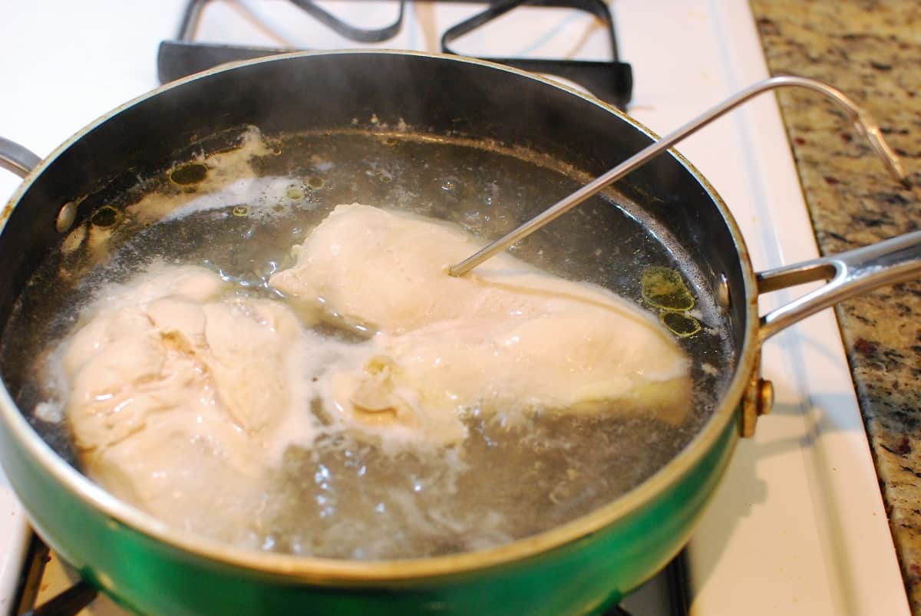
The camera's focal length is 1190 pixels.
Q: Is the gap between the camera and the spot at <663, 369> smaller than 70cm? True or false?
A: True
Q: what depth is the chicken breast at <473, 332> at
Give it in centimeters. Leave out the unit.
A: 45.9
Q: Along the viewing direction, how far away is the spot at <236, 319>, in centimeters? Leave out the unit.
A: 44.6
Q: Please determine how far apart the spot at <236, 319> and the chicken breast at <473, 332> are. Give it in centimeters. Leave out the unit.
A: 9.0
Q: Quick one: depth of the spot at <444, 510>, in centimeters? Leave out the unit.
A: 40.6
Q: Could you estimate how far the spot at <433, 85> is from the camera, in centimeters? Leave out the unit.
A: 53.2
